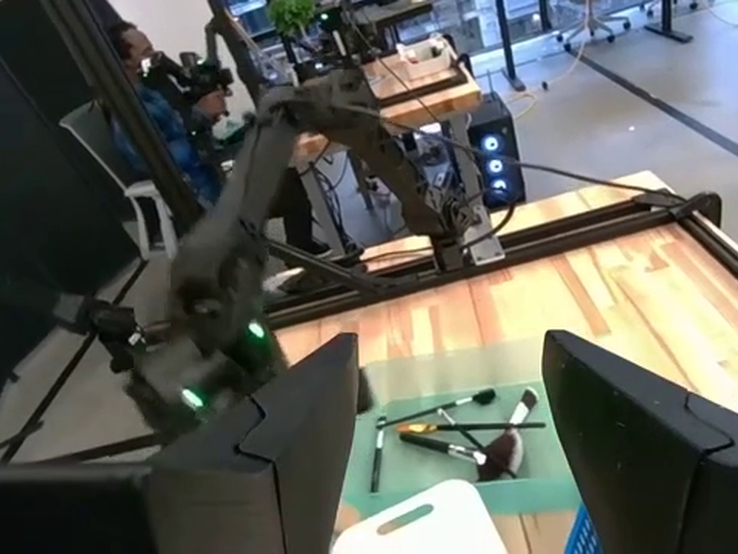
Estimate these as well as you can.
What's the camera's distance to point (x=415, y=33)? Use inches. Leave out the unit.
107.9

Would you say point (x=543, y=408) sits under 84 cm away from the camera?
yes

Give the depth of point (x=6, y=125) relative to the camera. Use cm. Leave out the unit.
288.3

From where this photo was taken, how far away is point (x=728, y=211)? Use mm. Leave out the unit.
2046

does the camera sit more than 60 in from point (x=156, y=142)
no

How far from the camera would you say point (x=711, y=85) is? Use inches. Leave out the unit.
120.5

